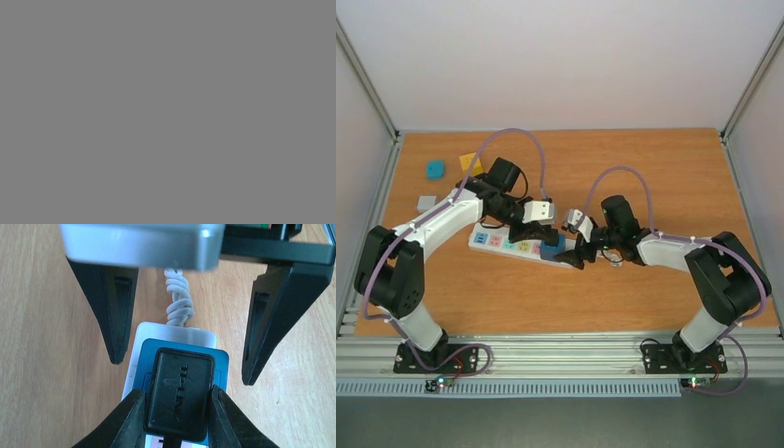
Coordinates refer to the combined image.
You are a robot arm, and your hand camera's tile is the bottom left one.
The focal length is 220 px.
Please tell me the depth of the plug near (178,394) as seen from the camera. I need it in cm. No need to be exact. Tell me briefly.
Roughly 9 centimeters.
